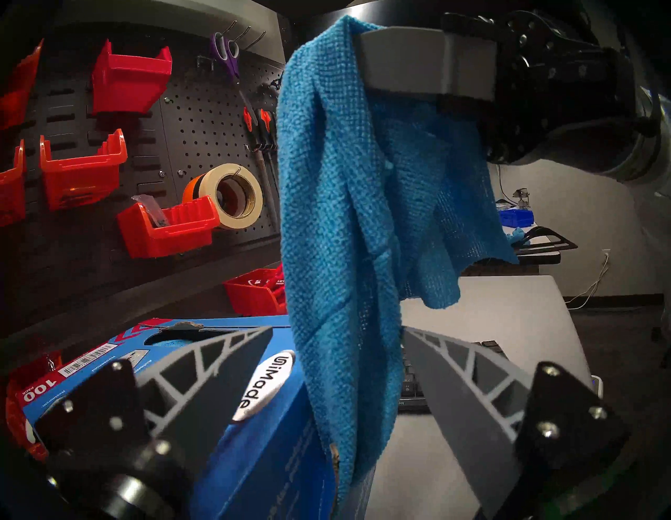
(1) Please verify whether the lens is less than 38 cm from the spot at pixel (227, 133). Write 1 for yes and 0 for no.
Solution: 0
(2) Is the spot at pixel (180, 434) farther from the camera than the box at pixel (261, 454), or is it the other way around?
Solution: The box at pixel (261, 454)
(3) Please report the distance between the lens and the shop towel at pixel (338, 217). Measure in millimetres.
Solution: 97 mm
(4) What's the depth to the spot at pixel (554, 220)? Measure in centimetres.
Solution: 180.6 cm
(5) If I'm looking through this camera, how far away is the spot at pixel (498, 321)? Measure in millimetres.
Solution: 463 mm
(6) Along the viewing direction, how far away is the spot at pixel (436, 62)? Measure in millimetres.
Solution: 86 mm
